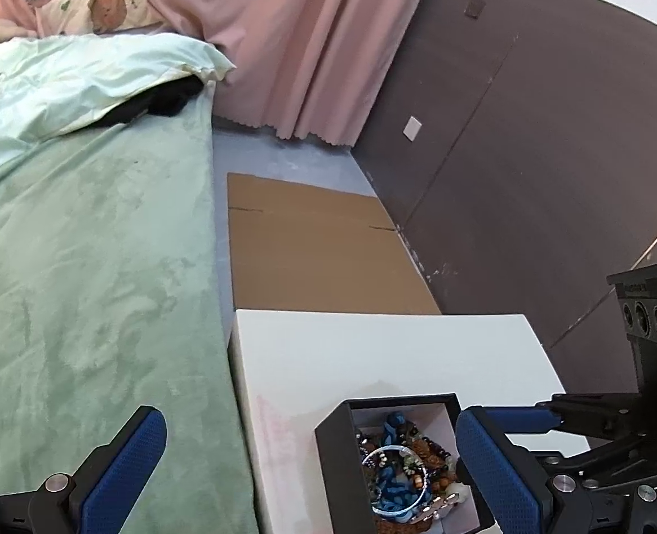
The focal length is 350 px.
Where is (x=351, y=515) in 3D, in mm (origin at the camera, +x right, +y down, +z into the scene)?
(17, 155, 178)

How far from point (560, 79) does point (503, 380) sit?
2.929ft

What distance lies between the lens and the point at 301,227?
47.58 inches

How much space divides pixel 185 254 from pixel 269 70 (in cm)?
132.3

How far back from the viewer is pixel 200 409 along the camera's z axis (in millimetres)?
233

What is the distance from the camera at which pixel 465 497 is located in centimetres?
20.4

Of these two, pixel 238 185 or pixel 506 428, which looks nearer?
pixel 506 428

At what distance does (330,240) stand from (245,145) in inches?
27.20

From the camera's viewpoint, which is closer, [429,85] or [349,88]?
[429,85]

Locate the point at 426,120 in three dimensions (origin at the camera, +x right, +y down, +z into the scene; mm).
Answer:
(399, -598, 1283)

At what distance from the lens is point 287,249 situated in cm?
109.6

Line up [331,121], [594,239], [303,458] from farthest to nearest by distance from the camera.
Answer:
[331,121]
[594,239]
[303,458]

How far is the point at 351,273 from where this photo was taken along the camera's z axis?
44.27 inches

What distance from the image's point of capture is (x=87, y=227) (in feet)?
1.018

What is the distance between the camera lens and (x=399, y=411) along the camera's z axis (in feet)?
0.809

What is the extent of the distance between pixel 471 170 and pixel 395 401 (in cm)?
102.9

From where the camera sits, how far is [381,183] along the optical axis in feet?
5.106
